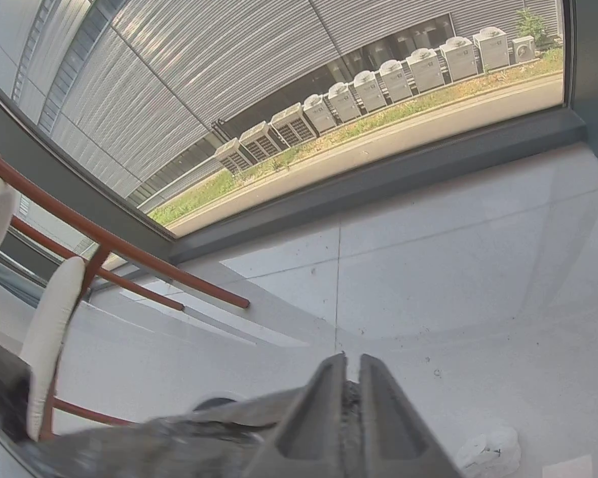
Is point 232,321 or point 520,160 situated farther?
point 232,321

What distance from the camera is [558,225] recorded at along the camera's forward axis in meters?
0.34

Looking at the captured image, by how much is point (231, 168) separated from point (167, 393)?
2.368 feet

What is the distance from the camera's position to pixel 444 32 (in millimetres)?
363

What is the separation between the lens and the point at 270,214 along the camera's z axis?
80.0 cm

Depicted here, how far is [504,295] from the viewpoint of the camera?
35.9 cm

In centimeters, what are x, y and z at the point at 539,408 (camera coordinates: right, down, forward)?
(33.5, 26.2, 24.4)

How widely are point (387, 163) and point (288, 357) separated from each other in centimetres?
52.0

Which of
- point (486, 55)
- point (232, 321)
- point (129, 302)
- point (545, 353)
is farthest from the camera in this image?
point (129, 302)

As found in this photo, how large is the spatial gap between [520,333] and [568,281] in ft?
0.42

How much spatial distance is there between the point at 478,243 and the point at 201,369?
773mm

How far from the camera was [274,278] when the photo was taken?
71.8 cm

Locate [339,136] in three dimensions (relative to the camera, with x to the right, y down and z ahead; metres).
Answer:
(0.096, -0.256, 0.625)

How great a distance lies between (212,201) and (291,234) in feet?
1.10

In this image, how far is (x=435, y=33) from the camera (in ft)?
1.22

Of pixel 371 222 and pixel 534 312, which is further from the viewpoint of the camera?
pixel 371 222

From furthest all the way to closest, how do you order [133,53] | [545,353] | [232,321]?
[232,321] > [133,53] > [545,353]

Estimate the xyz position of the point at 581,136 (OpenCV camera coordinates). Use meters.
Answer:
(0.616, -0.226, 0.346)

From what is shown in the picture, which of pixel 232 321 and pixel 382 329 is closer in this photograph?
pixel 382 329

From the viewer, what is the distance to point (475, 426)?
29.3 cm

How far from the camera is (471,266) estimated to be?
0.42m

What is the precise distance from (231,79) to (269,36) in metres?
0.14

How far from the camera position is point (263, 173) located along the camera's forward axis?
2.556ft
